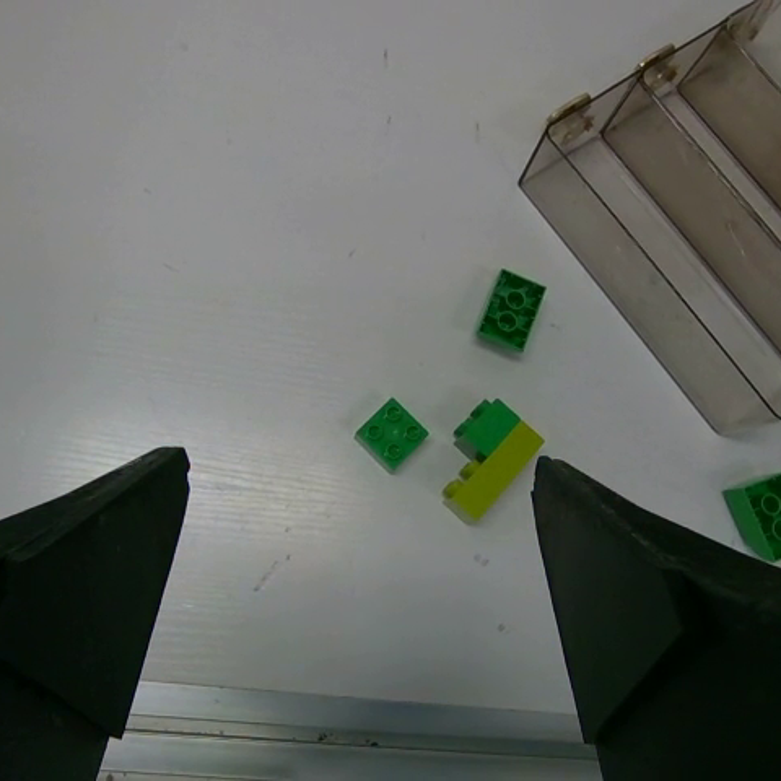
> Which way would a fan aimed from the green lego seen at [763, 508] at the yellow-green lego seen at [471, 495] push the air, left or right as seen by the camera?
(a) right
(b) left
b
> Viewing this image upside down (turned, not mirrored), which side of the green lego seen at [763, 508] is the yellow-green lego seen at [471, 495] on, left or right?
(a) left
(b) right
b
